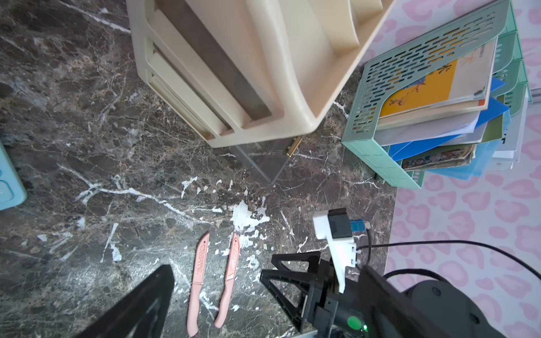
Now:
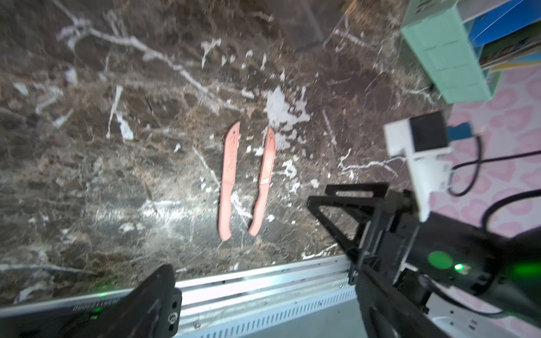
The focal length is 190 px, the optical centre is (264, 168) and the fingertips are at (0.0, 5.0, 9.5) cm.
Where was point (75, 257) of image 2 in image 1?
out of view
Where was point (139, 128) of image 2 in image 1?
[127, 250]
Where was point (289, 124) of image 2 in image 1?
[252, 226]
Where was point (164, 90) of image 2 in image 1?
[150, 220]
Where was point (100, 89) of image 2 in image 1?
[101, 228]
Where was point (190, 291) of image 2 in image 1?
out of view
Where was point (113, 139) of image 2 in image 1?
[105, 263]
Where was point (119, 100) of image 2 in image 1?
[114, 232]
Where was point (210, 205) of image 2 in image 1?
[180, 304]
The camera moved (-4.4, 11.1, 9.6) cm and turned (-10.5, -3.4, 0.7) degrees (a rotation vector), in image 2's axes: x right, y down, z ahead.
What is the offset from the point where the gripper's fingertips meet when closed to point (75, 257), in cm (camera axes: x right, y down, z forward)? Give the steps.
Same point in image 1: out of view, so can't triangulate
Depth ≈ 22.1 cm
Right of the camera ≈ -22.1 cm
Down from the camera ≈ 9.7 cm
From the fingertips = (right, down, depth) - fingertips = (-22.1, 9.7, 22.1) - (0.0, 5.0, 9.5) = (-22.1, 4.7, 12.6) cm
Would the fingertips close on that exact spot? no
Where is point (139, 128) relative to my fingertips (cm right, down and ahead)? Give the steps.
Same point in image 1: (127, 250)
Lens distortion: small, but non-square pixels can throw off triangulation
Depth ≈ 22.7 cm
Right of the camera ≈ -14.9 cm
Down from the camera ≈ -4.6 cm
From the fingertips = (right, down, depth) - fingertips = (-14.9, -4.6, 22.7) - (0.0, 5.0, 9.5) = (-14.9, -9.6, 13.2) cm
Would the fingertips close on that exact spot? no
